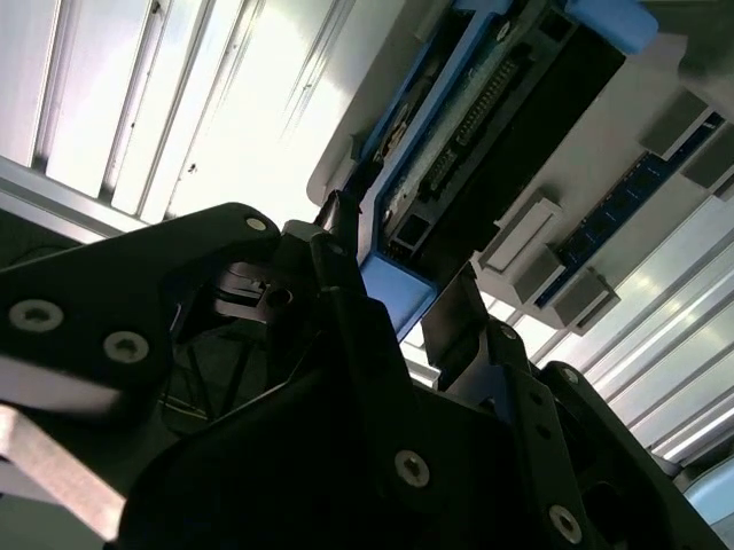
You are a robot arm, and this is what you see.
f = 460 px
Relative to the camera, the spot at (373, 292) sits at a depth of 11.9cm.
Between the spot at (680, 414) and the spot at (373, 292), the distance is 38.5cm.
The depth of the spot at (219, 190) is 27.9cm.
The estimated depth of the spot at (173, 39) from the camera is 23.5cm.
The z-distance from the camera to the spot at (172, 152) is 26.7cm.
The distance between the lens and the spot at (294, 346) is 10.2cm.
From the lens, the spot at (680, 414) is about 37.7cm away.
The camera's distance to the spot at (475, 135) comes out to 10.7cm.
